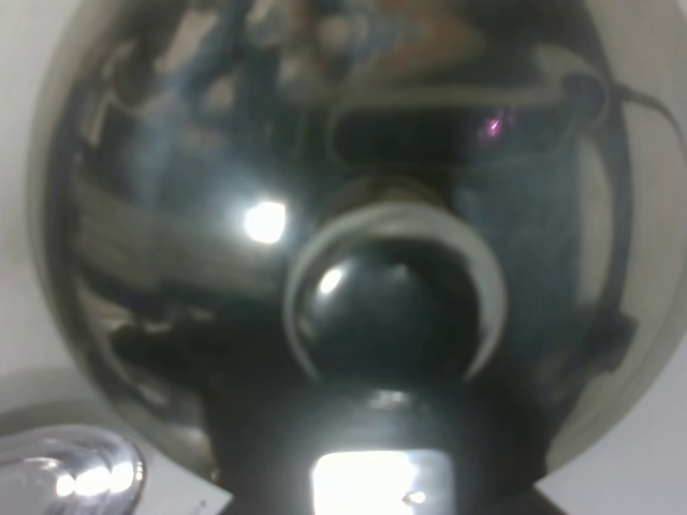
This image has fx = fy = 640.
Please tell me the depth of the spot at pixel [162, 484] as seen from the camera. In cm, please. It's roughly 26.8 cm from the lens.
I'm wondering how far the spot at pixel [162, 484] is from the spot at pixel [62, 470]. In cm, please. Somewhere around 5.1 cm.
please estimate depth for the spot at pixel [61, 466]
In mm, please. Somewhere near 226 mm.
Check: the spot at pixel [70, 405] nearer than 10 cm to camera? Nope
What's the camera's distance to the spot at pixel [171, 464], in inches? About 10.4 in from the camera.
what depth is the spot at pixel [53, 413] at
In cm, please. The camera is 21.3 cm from the spot at pixel [53, 413].
